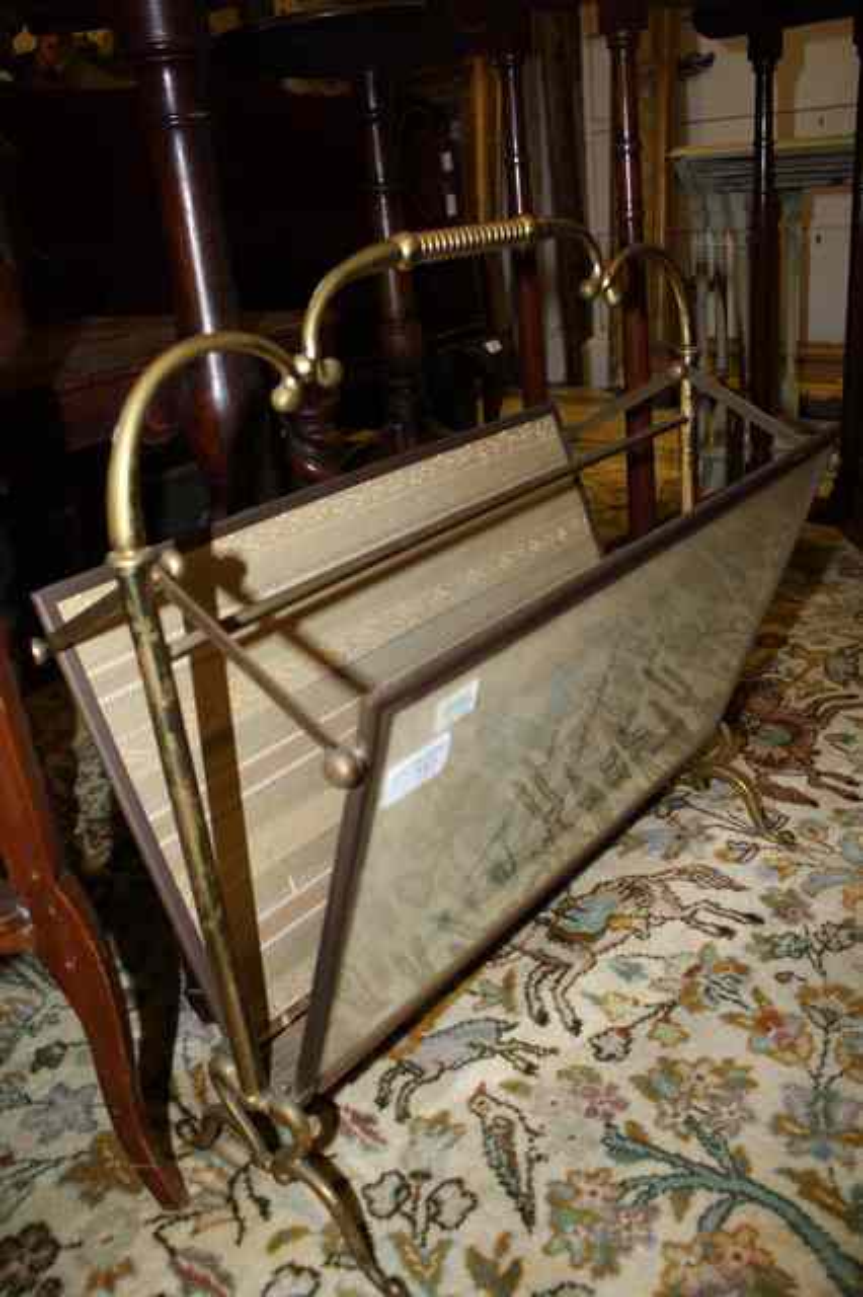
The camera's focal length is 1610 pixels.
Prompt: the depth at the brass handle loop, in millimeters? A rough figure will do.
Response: 822 millimetres

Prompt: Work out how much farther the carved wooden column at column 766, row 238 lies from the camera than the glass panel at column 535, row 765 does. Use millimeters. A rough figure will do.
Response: 867 millimetres

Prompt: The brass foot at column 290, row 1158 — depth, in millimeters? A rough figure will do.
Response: 838 millimetres

